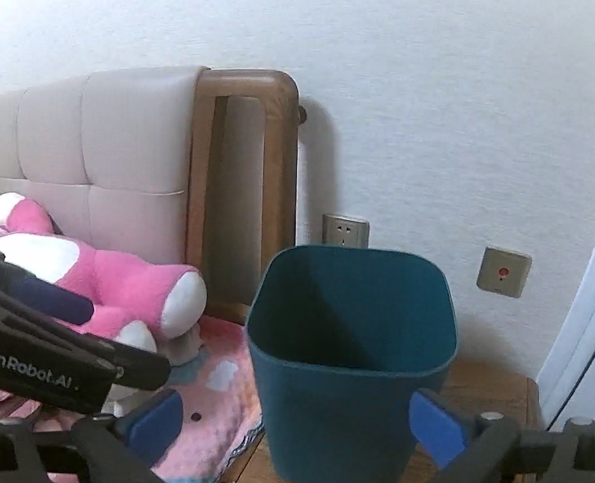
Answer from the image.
Which is farther from the spot the photo was taken from, the pink plush seen at (112, 281) or pixel (529, 9)?
Options: pixel (529, 9) | the pink plush seen at (112, 281)
the pink plush seen at (112, 281)
Looking at this photo, what's the depth of pixel (175, 450)?
Options: 1122 millimetres | 552 millimetres
552 millimetres
What's the range from the camera to the desk seen at (491, 381)?
Options: 687 millimetres | 342 millimetres | 85 millimetres | 170 millimetres
687 millimetres
What's the distance to pixel (89, 78) from the camera position?
Options: 311 millimetres | 683 millimetres
683 millimetres
How far is pixel (119, 229) away from pixel (130, 297)?
Options: 138 millimetres | 517 millimetres | 214 millimetres | 333 millimetres
214 millimetres
